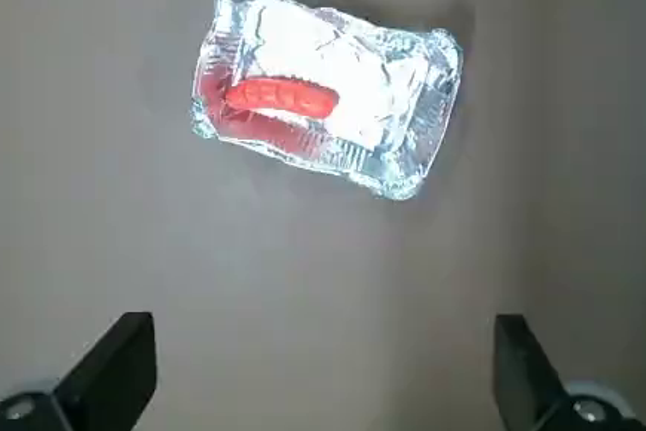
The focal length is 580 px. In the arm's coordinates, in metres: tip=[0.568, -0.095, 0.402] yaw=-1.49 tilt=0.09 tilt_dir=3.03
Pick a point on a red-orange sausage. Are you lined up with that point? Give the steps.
Red-orange sausage: at (299, 97)
Spot straight below the gripper: (364, 99)
Error right in the image ~ -0.060 m
Error up in the image ~ 0.003 m
Image right, in the arm's axes = (cos(yaw), sin(yaw)) = (cos(-1.49), sin(-1.49)) = (0.081, -0.997)
Image up, in the arm's axes = (-sin(yaw), cos(yaw)) = (0.997, 0.081)
Move = error right * image right + error up * image up = -0.060 * (0.081, -0.997) + 0.003 * (0.997, 0.081) = (-0.002, 0.060) m
Goal = tip + move = (0.568, -0.095) + (-0.002, 0.060) = (0.566, -0.035) m
Length of the move = sqrt((-0.002)**2 + 0.060**2) = 0.060 m
Lined up (within 0.02 m)? 0.060 >= 0.02, so no
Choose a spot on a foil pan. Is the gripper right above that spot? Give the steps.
Foil pan: at (328, 91)
Spot straight below the gripper: (364, 99)
Error right in the image ~ -0.033 m
Error up in the image ~ 0.008 m
Image right, in the arm's axes = (cos(yaw), sin(yaw)) = (cos(-1.49), sin(-1.49)) = (0.081, -0.997)
Image up, in the arm's axes = (-sin(yaw), cos(yaw)) = (0.997, 0.081)
Move = error right * image right + error up * image up = -0.033 * (0.081, -0.997) + 0.008 * (0.997, 0.081) = (0.005, 0.034) m
Goal = tip + move = (0.568, -0.095) + (0.005, 0.034) = (0.573, -0.061) m
Length of the move = sqrt(0.005**2 + 0.034**2) = 0.034 m
Lined up (within 0.02 m)? 0.034 >= 0.02, so no
